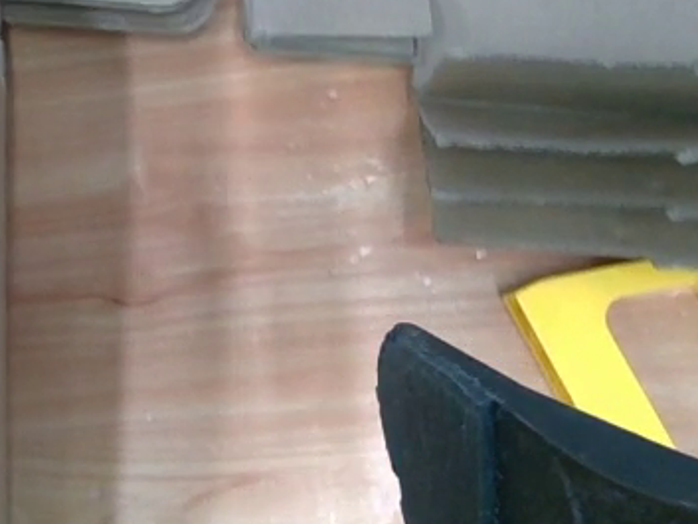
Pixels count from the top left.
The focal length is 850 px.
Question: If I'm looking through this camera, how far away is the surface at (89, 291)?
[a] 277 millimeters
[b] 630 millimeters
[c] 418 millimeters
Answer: [a] 277 millimeters

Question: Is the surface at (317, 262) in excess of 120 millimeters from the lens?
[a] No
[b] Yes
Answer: [b] Yes

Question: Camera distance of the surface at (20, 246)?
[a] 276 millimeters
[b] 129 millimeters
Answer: [a] 276 millimeters

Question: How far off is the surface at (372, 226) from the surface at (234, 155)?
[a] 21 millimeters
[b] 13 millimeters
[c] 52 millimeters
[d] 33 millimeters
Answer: [c] 52 millimeters

